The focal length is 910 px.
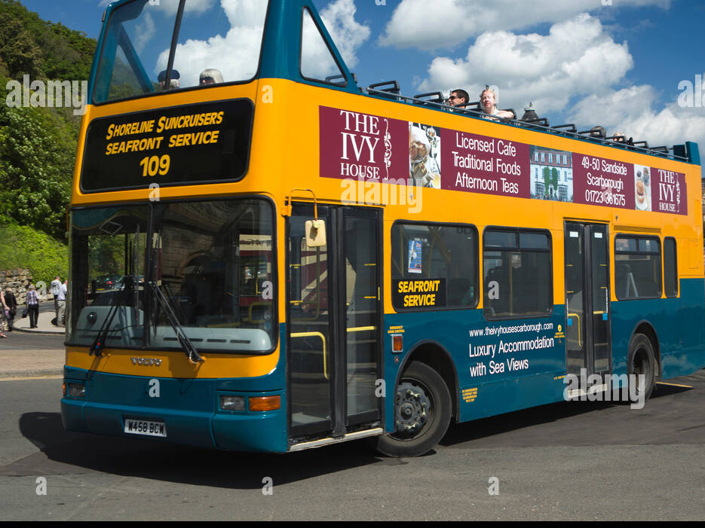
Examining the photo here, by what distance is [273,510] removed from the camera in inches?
280

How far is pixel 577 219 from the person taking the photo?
40.1ft

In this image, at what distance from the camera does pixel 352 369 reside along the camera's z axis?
853 centimetres

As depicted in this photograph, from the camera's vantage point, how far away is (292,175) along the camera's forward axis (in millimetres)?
8004

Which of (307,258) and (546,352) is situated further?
(546,352)

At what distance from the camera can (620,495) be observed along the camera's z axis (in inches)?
296

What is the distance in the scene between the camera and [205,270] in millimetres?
7861

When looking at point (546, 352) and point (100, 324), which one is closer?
point (100, 324)

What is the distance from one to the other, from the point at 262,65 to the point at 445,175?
278cm

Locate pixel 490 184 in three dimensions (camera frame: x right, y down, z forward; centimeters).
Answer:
(161, -93, 1060)

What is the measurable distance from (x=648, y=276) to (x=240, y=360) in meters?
8.21

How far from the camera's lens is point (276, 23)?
7980 millimetres

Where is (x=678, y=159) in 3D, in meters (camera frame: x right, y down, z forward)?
(5.55, -1.78, 15.33)

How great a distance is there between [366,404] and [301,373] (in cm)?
99

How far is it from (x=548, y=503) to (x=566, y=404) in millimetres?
6880

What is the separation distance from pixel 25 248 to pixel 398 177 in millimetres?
47283

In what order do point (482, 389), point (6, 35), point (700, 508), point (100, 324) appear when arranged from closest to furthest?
point (700, 508) < point (100, 324) < point (482, 389) < point (6, 35)

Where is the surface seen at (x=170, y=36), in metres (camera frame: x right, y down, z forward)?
(-1.73, -2.16, 8.64)

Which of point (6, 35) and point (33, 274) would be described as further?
point (6, 35)

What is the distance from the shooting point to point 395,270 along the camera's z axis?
9.10 metres

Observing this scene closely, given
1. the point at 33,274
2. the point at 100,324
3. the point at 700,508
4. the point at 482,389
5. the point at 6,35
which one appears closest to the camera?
the point at 700,508

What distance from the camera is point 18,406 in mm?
13065

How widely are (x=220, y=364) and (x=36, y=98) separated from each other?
43.4m
